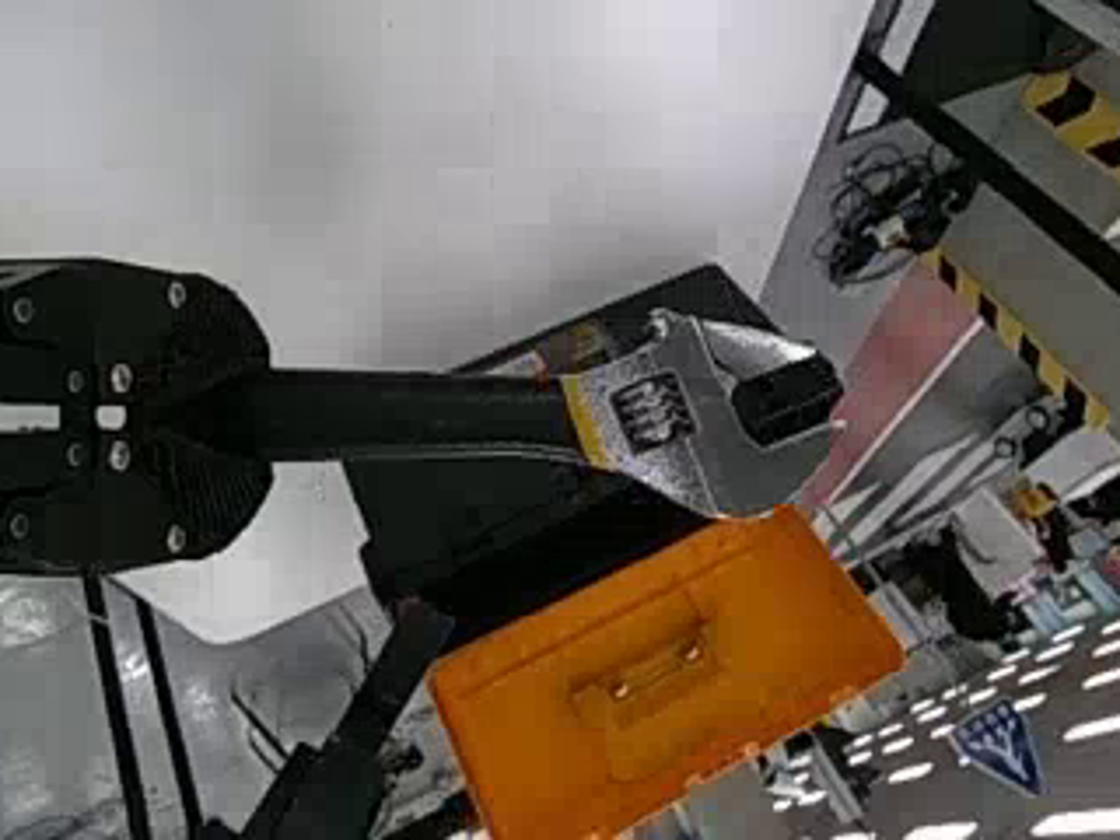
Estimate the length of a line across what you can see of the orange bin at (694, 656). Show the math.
True span ≈ 36.4 cm
Opposite edges: (465, 778), (850, 586)
Apparent span = √((850 - 465)² + (778 - 586)²) = 430 px
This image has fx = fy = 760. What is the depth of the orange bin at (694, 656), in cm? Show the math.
Depth = focal length × true span / apparent span = 760 × 36.4 / 430 = 64.3 cm
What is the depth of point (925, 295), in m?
3.040
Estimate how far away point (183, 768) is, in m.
1.858
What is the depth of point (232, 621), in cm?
74.1
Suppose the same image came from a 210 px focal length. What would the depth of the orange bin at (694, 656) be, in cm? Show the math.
Depth = focal length × true span / apparent span = 210 × 36.4 / 430 = 17.8 cm
